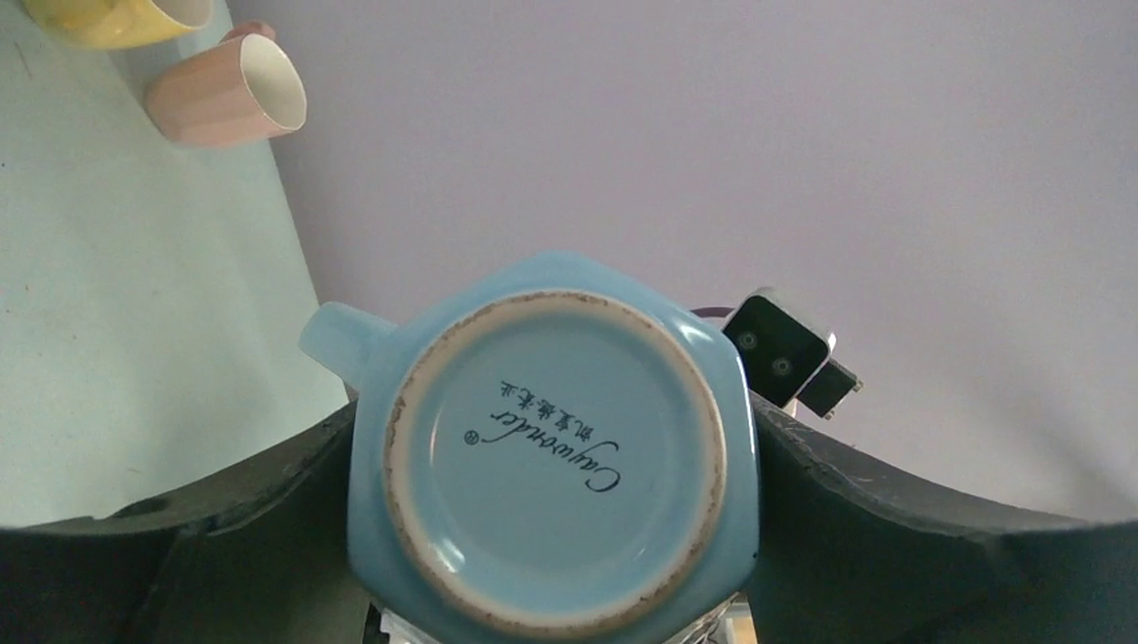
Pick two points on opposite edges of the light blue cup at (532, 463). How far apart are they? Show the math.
True size: about 6.3 cm
Edge pixels: (349, 506), (750, 414)
Size in pixels = sqrt((750 - 349)^2 + (506 - 414)^2) = 411 px
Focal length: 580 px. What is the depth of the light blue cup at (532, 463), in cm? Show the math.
Depth = focal length * true size / size in pixels = 580 * 6.3 / 411 = 8.9 cm
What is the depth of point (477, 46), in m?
0.64
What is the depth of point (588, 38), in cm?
61.8
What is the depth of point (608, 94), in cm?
62.8
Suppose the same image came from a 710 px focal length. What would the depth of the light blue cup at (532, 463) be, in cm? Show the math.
Depth = focal length * true size / size in pixels = 710 * 6.3 / 411 = 10.9 cm
